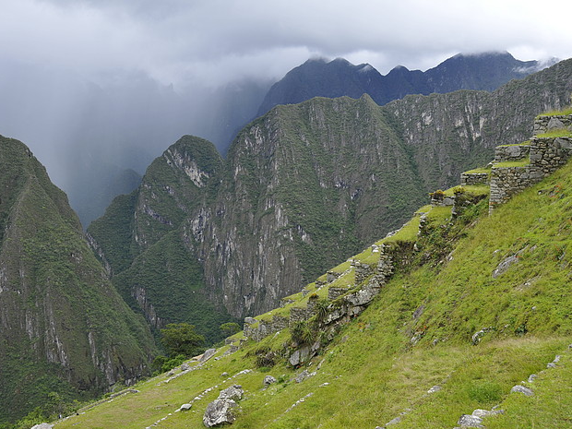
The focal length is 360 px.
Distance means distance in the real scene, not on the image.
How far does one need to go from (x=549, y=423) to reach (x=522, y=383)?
3.89ft

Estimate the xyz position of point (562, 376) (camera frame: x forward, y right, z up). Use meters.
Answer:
(5.52, 4.17, -2.45)

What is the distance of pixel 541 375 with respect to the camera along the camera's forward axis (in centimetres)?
583

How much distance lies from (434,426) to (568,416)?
6.15 feet

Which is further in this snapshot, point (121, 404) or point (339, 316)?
point (121, 404)

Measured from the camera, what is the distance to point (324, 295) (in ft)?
66.5

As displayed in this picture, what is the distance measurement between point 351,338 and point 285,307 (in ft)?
46.3

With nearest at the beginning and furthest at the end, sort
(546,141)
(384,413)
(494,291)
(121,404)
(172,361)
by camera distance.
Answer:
(384,413) → (494,291) → (546,141) → (121,404) → (172,361)

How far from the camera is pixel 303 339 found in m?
16.6

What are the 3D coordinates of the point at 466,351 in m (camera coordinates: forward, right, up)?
(8.06, 3.98, -3.04)

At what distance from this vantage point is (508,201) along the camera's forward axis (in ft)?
39.5

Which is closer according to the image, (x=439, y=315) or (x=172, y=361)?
(x=439, y=315)

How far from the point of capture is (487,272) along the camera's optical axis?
9.76 m

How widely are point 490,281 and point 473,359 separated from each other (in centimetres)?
265

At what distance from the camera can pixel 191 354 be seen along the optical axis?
61.5 metres

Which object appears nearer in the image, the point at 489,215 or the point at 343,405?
the point at 343,405

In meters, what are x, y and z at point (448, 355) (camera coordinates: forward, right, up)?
(8.33, 3.71, -3.23)

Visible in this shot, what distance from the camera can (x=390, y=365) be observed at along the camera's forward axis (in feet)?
32.1

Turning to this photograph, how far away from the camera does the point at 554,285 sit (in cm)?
742

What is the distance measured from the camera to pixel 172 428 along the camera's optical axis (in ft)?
50.1

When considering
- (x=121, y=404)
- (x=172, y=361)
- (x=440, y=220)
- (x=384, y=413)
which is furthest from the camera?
(x=172, y=361)

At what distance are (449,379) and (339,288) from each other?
11327 millimetres

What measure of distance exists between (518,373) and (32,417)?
7397cm
